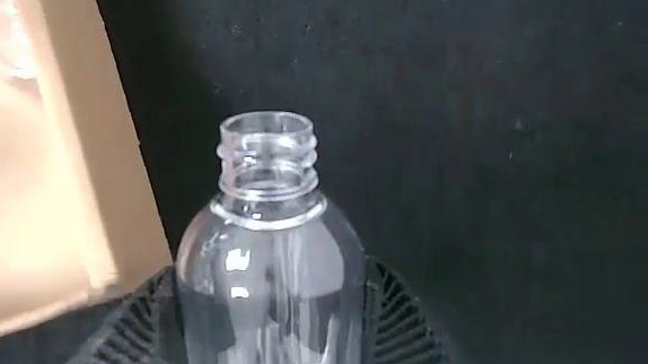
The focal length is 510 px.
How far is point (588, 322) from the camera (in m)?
0.161
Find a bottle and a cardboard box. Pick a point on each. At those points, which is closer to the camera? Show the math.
Bottle: pixel (270, 260), depth ≈ 10.9 cm
Cardboard box: pixel (44, 225), depth ≈ 18.7 cm
Comparison: 10.9 < 18.7
Answer: bottle
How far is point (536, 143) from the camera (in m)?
0.167
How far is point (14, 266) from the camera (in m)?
0.188
